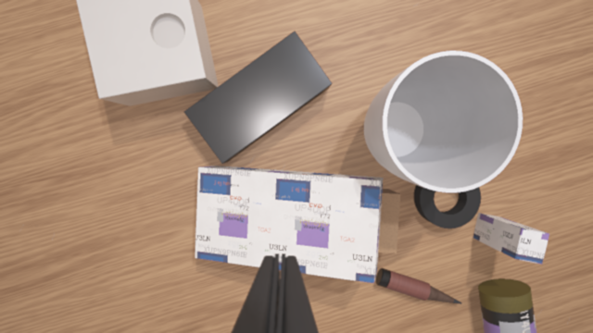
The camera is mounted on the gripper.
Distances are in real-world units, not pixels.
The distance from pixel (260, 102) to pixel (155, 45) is 9.8 centimeters.
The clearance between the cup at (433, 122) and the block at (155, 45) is 13.6 centimeters.
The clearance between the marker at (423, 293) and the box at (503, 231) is 6.2 centimeters.
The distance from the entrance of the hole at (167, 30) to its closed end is 0.7 centimeters.
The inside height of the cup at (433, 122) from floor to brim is 13.1 centimeters.
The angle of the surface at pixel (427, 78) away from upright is 6 deg.
